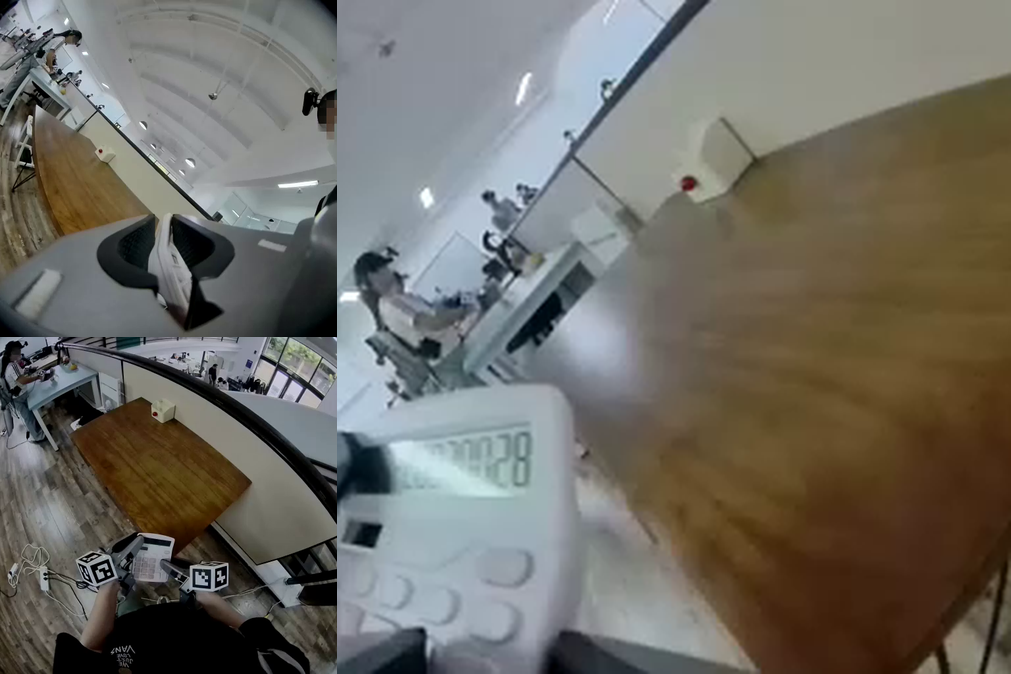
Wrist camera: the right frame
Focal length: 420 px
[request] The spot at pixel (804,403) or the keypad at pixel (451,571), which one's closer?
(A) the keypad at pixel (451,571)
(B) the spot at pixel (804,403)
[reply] A
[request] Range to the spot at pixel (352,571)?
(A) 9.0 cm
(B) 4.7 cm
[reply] A
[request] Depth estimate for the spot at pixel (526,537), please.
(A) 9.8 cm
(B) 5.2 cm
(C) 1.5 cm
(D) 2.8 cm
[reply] A
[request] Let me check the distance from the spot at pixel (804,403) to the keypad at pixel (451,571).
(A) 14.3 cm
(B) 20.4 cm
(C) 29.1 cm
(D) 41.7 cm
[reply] C
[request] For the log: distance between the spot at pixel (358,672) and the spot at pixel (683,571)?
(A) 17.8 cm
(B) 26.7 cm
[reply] B
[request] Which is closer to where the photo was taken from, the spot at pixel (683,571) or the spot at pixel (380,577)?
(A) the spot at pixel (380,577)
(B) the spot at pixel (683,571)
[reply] A
